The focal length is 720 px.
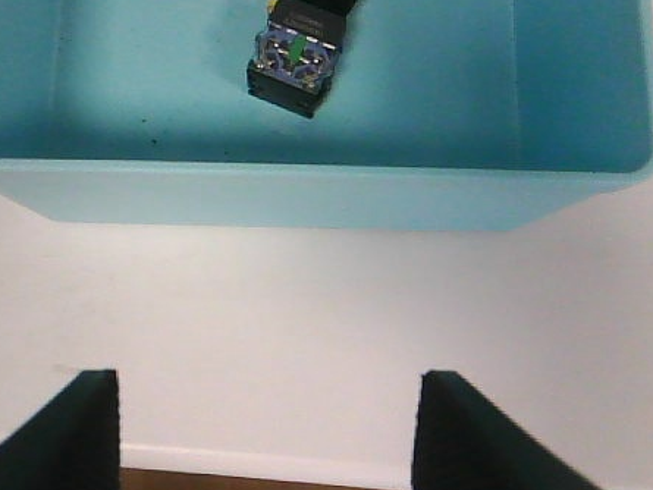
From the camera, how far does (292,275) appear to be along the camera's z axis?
12.84 inches

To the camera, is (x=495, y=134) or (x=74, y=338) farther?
(x=495, y=134)

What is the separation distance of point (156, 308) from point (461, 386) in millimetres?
231

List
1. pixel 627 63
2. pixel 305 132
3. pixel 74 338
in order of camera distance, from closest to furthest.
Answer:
pixel 627 63 → pixel 74 338 → pixel 305 132

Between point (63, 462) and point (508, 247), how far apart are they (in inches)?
11.00

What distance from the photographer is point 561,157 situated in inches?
11.69

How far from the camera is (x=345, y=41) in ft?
1.137

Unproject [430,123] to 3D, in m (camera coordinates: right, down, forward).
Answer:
(0.048, -0.056, 0.340)

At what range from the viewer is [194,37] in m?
0.340

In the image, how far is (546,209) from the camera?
279 mm

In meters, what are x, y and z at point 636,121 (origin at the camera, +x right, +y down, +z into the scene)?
(0.100, -0.040, 0.245)

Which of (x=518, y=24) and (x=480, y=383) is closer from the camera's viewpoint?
(x=480, y=383)

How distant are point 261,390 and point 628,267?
17.4cm

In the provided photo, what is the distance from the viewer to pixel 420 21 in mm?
351

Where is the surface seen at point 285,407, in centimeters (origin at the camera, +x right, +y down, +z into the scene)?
(-1.8, 7.0, 31.3)

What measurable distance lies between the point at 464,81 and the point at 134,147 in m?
0.157

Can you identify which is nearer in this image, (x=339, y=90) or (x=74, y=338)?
(x=74, y=338)

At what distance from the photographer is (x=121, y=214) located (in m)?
0.301

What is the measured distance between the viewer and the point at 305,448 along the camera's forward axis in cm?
31.1

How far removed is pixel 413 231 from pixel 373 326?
48 mm

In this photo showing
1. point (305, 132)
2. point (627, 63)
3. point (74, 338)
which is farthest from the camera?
point (305, 132)

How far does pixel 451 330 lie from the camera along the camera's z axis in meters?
0.327

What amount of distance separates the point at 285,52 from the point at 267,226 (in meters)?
0.077
